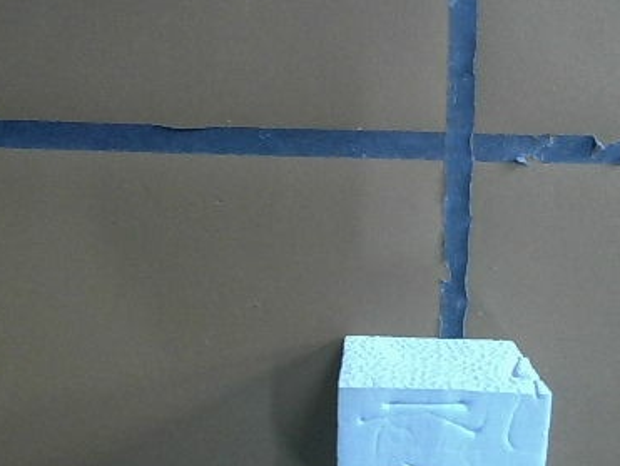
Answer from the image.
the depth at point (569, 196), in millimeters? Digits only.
264
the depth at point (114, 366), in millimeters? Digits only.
282
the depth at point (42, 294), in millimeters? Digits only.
282
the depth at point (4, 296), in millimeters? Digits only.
283
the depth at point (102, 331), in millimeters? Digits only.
281
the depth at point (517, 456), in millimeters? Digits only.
213
